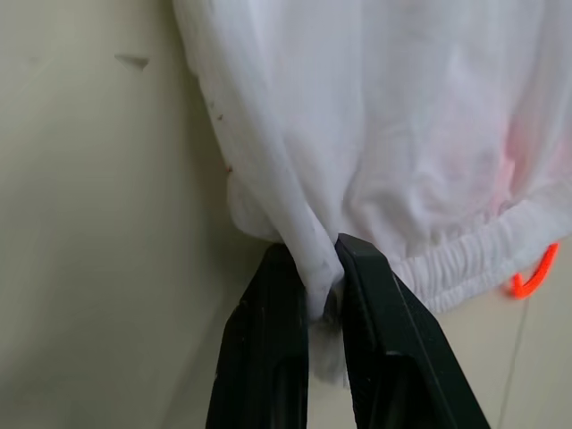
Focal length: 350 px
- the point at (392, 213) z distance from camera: 10.1 cm
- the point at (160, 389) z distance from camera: 8.4 cm
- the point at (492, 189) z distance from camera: 11.7 cm
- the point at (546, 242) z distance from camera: 12.8 cm
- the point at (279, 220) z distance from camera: 7.4 cm
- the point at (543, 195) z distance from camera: 12.9 cm
